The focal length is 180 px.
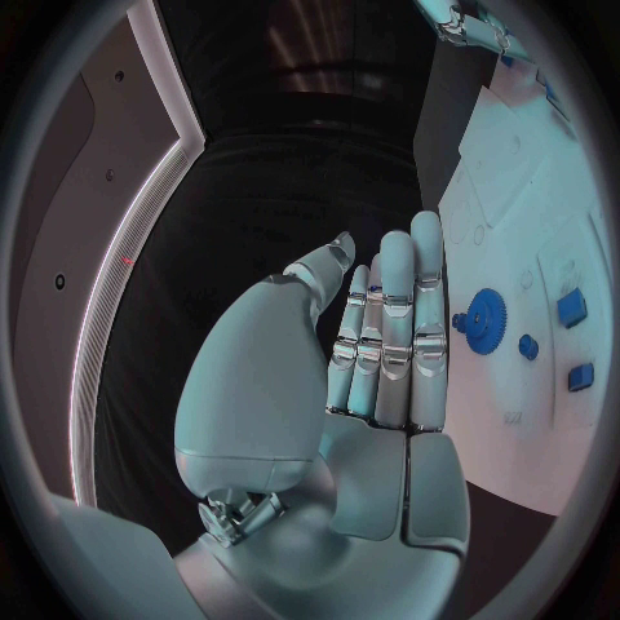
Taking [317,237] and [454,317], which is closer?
[454,317]

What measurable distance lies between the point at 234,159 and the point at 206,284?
89.8 cm

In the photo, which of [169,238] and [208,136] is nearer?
[169,238]

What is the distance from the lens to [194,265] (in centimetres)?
83.1

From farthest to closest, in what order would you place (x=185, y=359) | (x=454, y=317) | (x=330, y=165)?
1. (x=330, y=165)
2. (x=185, y=359)
3. (x=454, y=317)

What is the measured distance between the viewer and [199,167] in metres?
1.14

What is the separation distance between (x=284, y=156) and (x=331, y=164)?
0.34m

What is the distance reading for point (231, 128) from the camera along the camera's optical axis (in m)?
1.25

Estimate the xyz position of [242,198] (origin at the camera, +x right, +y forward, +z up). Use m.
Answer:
(-0.435, 0.958, 0.555)

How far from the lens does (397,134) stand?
1.11 meters

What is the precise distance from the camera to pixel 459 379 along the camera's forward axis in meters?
0.17

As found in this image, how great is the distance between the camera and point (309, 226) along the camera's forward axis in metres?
0.87

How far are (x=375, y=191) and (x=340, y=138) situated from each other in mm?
565

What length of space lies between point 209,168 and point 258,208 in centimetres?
71.6

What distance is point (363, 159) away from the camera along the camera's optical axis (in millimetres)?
1055

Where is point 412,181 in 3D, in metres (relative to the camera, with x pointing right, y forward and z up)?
(0.713, 1.001, 0.730)

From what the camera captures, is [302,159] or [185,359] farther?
[302,159]

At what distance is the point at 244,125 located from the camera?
123.3cm

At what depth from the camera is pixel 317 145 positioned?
43.59 inches

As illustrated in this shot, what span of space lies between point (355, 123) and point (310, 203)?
2.921 feet

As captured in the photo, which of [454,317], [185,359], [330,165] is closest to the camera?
[454,317]

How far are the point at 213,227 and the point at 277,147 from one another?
0.71 meters

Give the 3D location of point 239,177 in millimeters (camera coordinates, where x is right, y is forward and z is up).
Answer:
(-502, 1023, 732)
